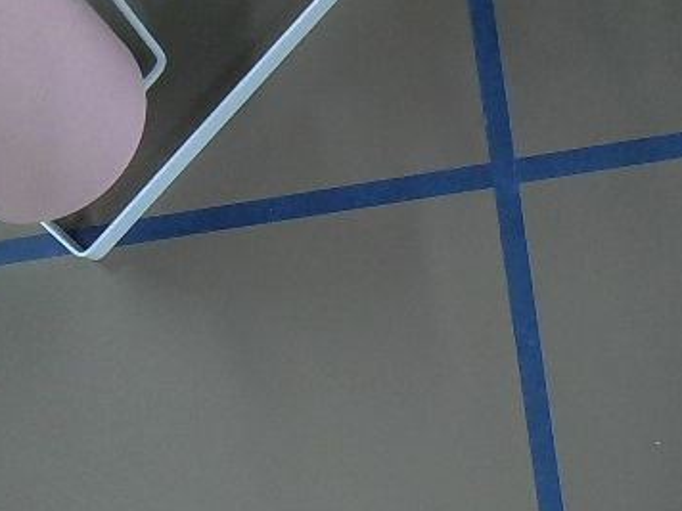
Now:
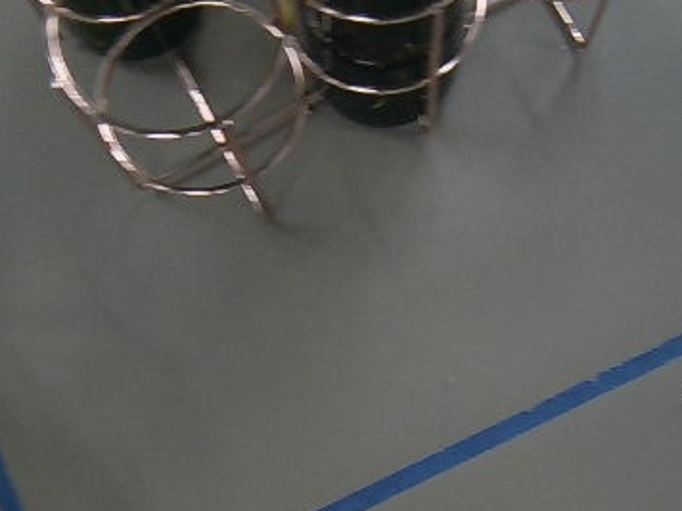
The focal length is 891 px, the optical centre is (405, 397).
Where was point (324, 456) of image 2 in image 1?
out of view
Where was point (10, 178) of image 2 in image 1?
out of view
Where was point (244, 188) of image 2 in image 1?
out of view
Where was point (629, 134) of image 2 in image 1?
out of view
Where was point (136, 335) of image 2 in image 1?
out of view
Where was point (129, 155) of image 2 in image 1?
out of view
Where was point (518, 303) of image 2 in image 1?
out of view
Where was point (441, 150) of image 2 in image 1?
out of view
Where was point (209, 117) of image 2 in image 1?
out of view
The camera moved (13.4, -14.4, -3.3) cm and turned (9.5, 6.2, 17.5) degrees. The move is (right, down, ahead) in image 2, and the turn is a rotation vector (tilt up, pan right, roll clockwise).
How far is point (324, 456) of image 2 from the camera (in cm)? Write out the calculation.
Same point in image 1: out of view, so can't triangulate
Estimated depth ≈ 41.4 cm
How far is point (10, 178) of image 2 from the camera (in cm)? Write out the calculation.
Same point in image 1: out of view, so can't triangulate
Estimated depth ≈ 42.6 cm
